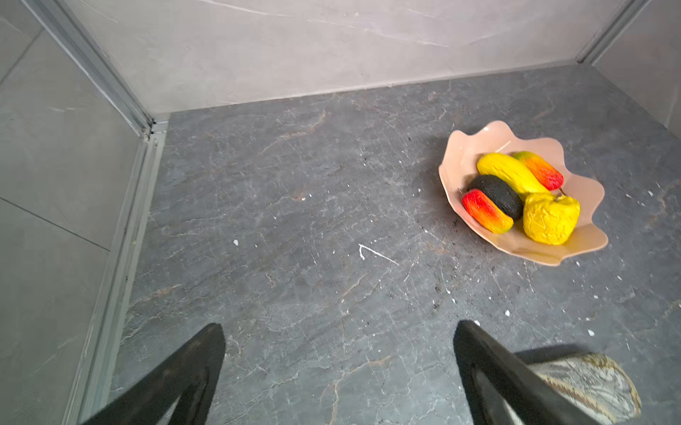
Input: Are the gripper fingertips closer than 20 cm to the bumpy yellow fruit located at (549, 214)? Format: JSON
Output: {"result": false}
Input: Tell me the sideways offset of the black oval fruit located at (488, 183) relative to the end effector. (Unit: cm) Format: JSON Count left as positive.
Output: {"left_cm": -25.1}
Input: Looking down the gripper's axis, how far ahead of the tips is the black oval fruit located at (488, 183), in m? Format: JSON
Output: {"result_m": 0.304}
